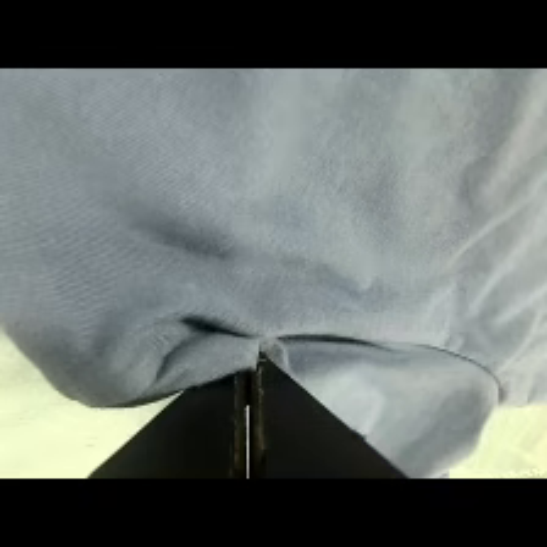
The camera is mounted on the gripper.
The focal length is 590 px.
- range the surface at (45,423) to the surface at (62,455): 1.6 cm.
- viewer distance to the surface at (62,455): 17.4 cm.
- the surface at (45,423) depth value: 16.4 cm.
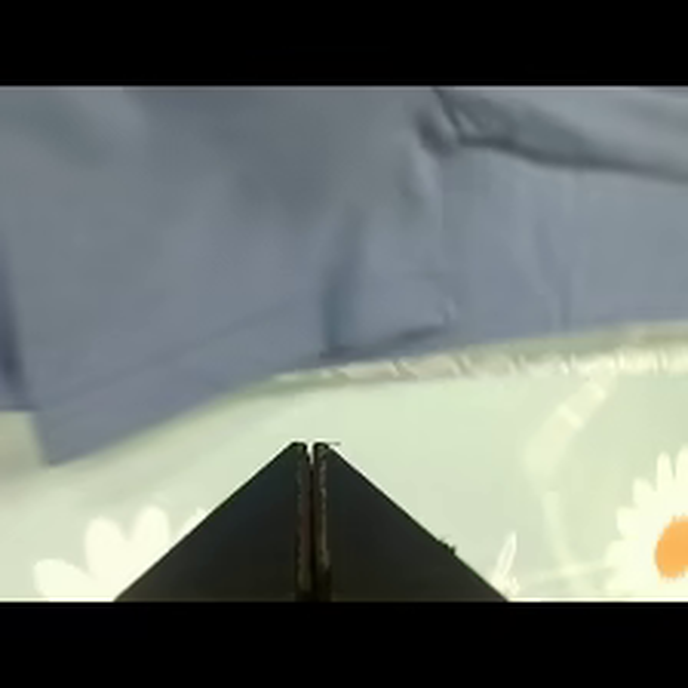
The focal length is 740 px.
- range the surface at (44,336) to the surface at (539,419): 24.5 cm.
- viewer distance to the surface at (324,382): 31.8 cm.
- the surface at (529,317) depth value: 37.0 cm.
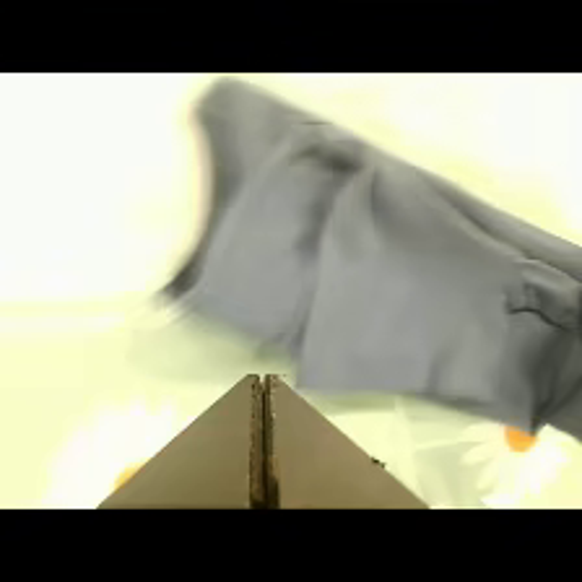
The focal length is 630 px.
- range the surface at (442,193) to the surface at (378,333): 11.5 cm.
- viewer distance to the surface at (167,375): 39.8 cm.
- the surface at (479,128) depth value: 46.2 cm.
